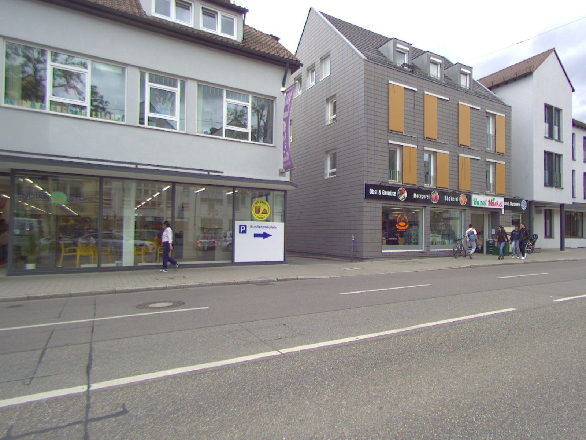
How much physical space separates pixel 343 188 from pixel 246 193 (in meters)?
4.80

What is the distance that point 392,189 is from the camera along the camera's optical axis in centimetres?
1712

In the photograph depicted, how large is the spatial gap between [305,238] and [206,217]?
609 cm

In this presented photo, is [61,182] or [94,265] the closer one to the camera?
[94,265]

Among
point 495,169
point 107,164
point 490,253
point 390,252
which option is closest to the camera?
point 107,164

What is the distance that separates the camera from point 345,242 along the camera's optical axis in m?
17.4

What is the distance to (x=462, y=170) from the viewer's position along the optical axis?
19639 millimetres

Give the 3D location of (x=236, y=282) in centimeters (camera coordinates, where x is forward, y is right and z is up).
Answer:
(1001, -154, -164)

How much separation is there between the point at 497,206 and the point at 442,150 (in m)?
5.69

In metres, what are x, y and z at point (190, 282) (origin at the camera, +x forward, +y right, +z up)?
(9.63, -2.66, -1.58)

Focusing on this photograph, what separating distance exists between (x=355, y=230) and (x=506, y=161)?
12207 mm

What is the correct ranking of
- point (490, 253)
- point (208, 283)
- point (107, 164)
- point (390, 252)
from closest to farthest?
point (208, 283)
point (107, 164)
point (390, 252)
point (490, 253)

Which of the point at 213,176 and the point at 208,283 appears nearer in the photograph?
the point at 208,283

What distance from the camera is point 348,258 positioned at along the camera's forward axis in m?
16.5

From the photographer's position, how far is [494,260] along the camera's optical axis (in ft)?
52.0

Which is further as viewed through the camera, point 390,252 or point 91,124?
point 390,252

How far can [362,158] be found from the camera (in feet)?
54.1

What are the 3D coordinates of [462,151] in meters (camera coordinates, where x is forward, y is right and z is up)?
(19.80, 9.56, 3.72)

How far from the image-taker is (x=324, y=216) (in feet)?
63.1

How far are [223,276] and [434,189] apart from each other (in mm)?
12889

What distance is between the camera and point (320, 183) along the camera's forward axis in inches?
766

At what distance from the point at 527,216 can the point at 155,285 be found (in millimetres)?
24073

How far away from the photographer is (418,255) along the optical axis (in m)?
17.9
